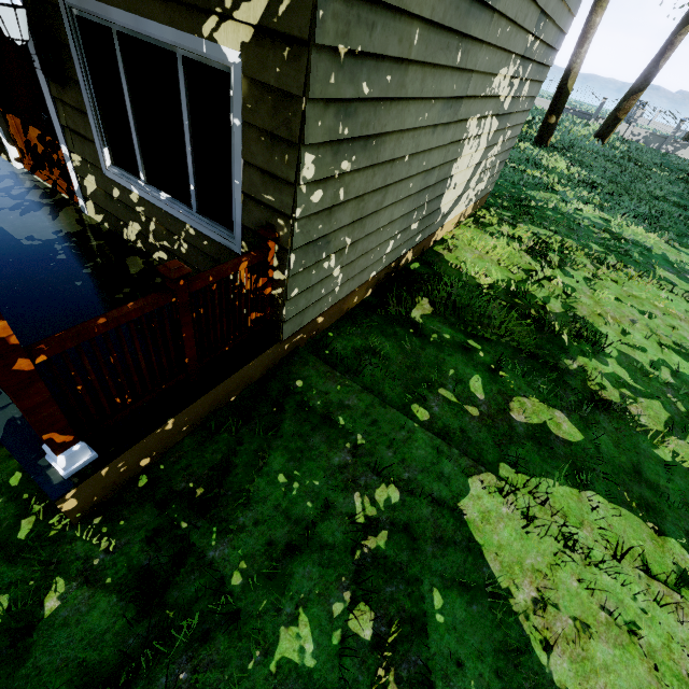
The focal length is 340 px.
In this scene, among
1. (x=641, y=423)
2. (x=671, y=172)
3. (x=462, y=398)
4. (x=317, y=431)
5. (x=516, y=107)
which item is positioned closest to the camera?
(x=317, y=431)

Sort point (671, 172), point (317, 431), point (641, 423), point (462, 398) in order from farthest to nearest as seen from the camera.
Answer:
point (671, 172) > point (641, 423) > point (462, 398) > point (317, 431)

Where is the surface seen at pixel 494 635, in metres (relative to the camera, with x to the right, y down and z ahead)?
(1.01, 1.96, 2.31)

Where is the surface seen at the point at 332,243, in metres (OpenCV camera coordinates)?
(-0.12, -0.94, 3.21)

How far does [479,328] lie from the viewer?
4648mm

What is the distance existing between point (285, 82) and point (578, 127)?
114ft

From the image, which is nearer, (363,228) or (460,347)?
(363,228)

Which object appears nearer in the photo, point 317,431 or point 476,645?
point 476,645

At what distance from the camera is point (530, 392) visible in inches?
163

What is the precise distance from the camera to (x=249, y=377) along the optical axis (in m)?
3.26

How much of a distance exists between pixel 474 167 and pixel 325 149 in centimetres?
479

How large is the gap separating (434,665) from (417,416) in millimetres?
1898

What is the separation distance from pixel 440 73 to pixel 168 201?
2866 millimetres

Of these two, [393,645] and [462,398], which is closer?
[393,645]

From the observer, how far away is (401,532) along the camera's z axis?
2670 millimetres

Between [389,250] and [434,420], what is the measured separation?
2332 millimetres

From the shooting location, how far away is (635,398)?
14.7 feet

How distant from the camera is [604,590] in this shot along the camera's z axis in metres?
2.59

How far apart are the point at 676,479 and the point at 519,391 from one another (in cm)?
172

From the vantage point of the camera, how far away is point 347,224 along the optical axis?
3285 millimetres

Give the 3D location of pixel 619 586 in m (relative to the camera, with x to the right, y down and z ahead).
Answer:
(2.15, 1.89, 2.70)

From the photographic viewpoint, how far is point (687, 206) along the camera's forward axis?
46.9ft

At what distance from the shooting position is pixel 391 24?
91.5 inches
